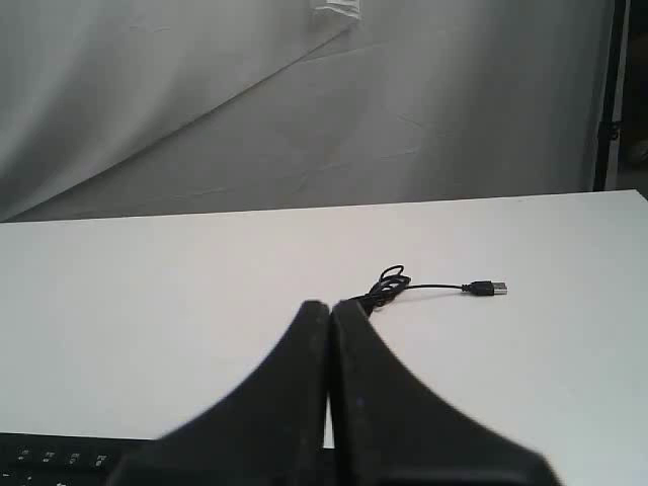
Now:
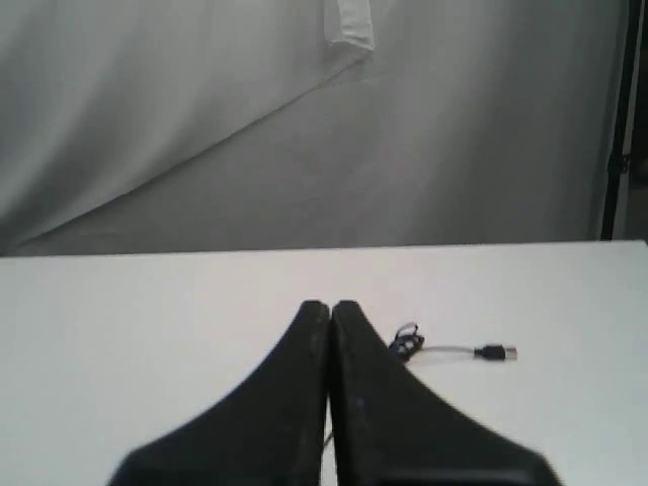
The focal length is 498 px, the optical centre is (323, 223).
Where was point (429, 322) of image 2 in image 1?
[416, 265]
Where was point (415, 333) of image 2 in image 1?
[400, 274]
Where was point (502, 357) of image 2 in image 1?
[491, 293]
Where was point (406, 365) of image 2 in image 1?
[391, 304]
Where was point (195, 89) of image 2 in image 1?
[179, 59]
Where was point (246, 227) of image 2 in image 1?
[232, 205]
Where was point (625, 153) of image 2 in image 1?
[615, 120]
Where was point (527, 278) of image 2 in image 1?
[516, 226]
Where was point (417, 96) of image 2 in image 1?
[405, 66]
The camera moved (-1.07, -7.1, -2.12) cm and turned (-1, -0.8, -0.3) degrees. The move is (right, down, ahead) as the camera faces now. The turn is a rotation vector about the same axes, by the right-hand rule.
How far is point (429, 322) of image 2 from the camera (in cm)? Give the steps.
Match in image 1: (416, 265)
Lens distortion: small
Without the rotation = (416, 265) rotated by (1, 0.8, 0.3) degrees = (423, 257)
Parallax in y = 257 − 322 = -65 px
Pixels from centre = 257 − 223 = 34 px
Depth = (focal length × move down − pixels from centre × move ahead) / parallax = (498 × (-7.1) − 34 × (-2.12)) / (-65) = (-3535.8 − (-72.08)) / (-65) = -3463.72 / (-65) = 53.3 cm
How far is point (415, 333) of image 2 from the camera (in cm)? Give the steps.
Match in image 1: (400, 274)
Lens distortion: small
Without the rotation = (400, 274) rotated by (1, 0.8, 0.3) degrees = (407, 266)
Parallax in y = 266 − 333 = -67 px
Pixels from centre = 266 − 223 = 43 px
Depth = (focal length × move down − pixels from centre × move ahead) / parallax = (498 × (-7.1) − 43 × (-2.12)) / (-67) = (-3535.8 − (-91.16)) / (-67) = -3444.64 / (-67) = 51.4 cm
